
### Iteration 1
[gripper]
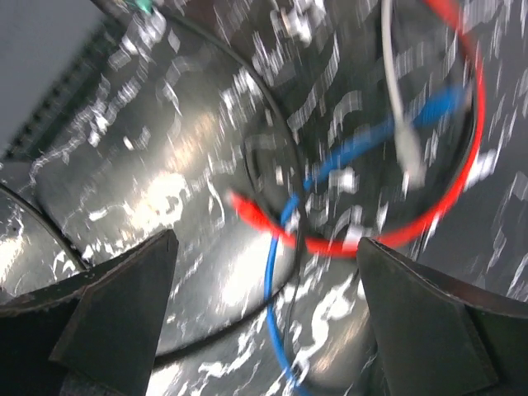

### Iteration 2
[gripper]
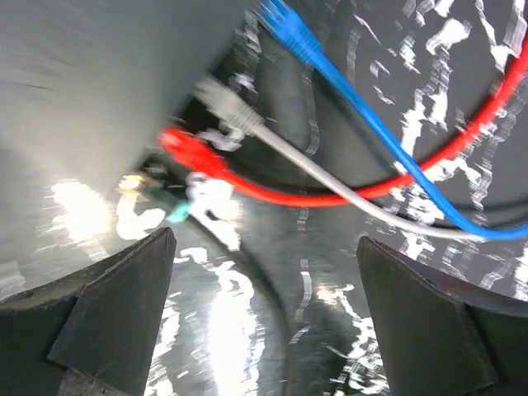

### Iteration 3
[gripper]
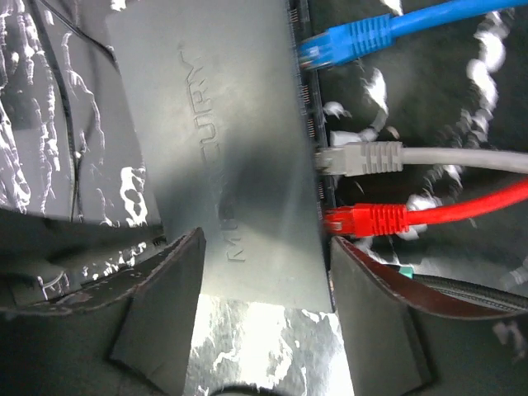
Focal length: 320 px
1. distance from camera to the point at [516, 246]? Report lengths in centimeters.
The depth is 13.0 centimetres.
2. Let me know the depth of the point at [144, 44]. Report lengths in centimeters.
Close to 15.5 centimetres.
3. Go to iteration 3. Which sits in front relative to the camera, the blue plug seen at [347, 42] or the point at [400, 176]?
That's the blue plug seen at [347, 42].
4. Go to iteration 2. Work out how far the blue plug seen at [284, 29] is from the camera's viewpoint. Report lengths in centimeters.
About 14.5 centimetres.
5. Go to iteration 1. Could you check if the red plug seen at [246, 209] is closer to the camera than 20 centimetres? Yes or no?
No
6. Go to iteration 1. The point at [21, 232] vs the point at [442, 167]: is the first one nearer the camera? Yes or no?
No
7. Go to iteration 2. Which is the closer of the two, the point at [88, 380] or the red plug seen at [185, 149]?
the point at [88, 380]
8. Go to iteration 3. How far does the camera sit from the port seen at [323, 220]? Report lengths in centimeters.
That's 14.4 centimetres.
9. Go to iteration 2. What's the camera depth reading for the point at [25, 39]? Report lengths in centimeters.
The depth is 12.3 centimetres.
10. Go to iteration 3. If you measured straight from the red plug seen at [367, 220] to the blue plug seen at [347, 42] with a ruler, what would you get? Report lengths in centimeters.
It comes to 7.0 centimetres.
